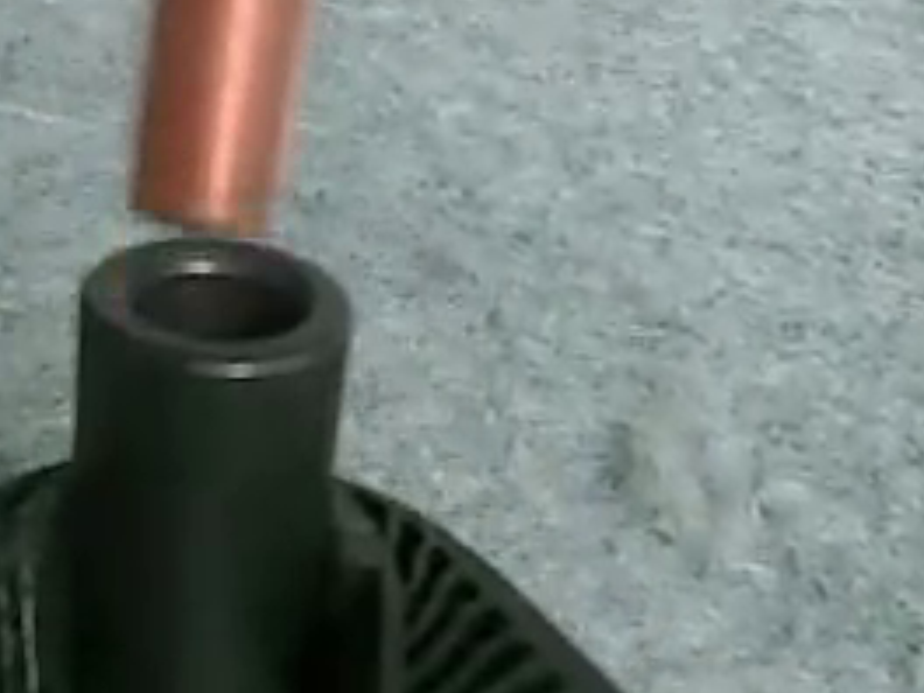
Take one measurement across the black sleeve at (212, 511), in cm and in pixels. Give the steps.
True size: about 1.9 cm
Edges: (63, 491), (338, 528)
Size in pixels = sqrt((338 - 63)^2 + (528 - 491)^2) = 277 px
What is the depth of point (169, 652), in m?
0.103
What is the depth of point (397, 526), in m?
0.117
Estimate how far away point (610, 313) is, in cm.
27.1
